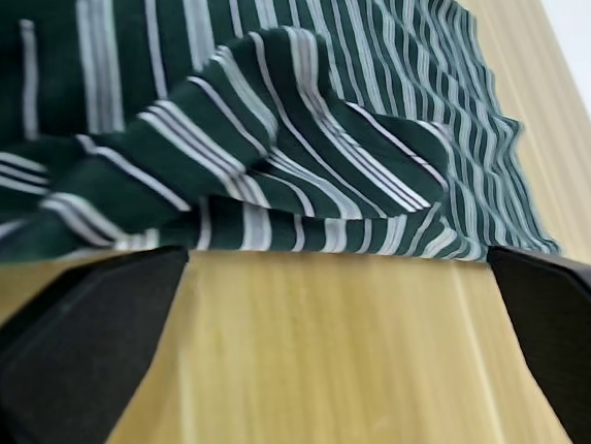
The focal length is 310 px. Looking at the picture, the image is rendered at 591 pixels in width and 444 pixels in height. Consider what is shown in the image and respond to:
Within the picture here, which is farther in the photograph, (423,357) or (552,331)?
(423,357)

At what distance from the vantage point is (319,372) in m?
0.14

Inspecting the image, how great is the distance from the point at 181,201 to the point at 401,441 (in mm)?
149

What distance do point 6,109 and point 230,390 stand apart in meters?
0.11

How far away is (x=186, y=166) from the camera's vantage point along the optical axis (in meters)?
0.11

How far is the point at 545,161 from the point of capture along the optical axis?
396mm

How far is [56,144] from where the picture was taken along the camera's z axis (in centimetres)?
9.7

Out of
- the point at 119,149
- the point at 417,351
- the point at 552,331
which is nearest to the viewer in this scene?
the point at 552,331

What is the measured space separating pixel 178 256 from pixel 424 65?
27.2 cm

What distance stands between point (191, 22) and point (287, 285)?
12.0 cm

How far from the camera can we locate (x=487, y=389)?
19.2cm

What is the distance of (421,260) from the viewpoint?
19.6cm

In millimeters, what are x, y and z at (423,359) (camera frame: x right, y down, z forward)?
(72, 77, 171)

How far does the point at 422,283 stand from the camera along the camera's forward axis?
0.624 ft

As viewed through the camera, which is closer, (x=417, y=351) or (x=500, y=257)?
(x=500, y=257)

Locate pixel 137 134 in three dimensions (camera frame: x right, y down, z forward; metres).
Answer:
(-0.049, -0.027, 0.100)

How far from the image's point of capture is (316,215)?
139 mm

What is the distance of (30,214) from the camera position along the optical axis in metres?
0.09

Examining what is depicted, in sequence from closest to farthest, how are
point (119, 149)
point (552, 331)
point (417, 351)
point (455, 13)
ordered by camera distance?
point (552, 331), point (119, 149), point (417, 351), point (455, 13)

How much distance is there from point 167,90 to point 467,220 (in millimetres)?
225

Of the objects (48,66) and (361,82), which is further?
(361,82)

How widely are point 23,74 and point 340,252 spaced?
137 mm

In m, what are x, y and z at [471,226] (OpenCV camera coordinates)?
(0.140, 0.004, 0.243)
